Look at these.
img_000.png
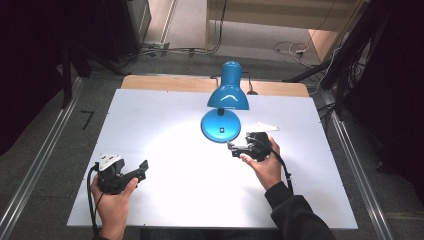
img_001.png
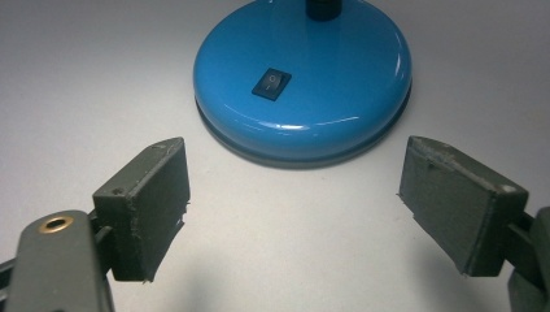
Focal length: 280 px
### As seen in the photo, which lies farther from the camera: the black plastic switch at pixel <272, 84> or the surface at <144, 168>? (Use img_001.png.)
black plastic switch at pixel <272, 84>

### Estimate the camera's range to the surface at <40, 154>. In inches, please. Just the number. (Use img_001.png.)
7.2

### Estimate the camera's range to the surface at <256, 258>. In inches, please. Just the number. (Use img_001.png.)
5.4

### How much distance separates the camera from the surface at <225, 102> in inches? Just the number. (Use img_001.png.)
6.3

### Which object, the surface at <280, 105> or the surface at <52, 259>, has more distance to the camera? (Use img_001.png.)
surface at <280, 105>

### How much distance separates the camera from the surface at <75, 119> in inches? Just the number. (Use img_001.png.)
7.7

